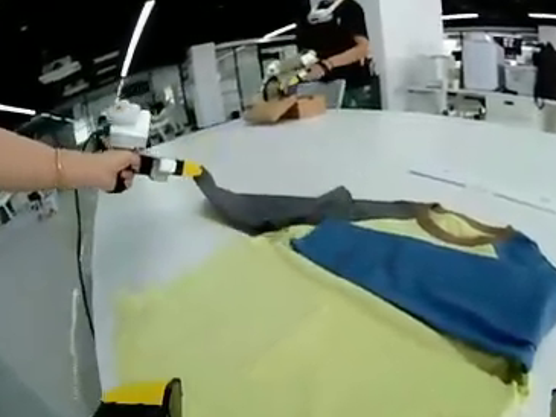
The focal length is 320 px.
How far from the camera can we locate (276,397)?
0.205 m

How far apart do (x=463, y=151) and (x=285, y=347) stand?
618 mm

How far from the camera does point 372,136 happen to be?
893 mm

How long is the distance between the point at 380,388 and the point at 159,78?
6111mm

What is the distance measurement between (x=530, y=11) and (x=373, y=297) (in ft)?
22.332

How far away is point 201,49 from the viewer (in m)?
5.125

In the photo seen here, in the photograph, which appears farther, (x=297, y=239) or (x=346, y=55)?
(x=346, y=55)

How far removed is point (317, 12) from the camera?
57.87 inches

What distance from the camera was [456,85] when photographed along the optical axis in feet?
6.990

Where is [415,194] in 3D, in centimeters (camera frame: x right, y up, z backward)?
(21.4, 2.5, -47.5)

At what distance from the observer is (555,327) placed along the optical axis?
17.7 centimetres

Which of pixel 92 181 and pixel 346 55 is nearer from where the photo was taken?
pixel 92 181

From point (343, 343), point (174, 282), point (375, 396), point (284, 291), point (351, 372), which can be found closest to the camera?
point (375, 396)

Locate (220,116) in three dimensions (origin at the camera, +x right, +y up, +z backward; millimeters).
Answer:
(-1094, 1640, -5604)

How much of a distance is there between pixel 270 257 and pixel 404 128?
2.479 feet

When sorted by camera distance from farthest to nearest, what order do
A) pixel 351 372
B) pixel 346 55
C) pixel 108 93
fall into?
pixel 108 93
pixel 346 55
pixel 351 372

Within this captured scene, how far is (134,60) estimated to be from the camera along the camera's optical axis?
4926 mm

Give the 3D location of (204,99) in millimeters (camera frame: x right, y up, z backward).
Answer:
(-1370, 1912, -5431)

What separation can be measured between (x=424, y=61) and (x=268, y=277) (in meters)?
2.677

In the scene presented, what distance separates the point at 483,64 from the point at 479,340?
96.32 inches

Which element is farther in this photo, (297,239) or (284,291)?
(297,239)

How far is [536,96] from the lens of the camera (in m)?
1.583

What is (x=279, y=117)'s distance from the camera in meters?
1.486
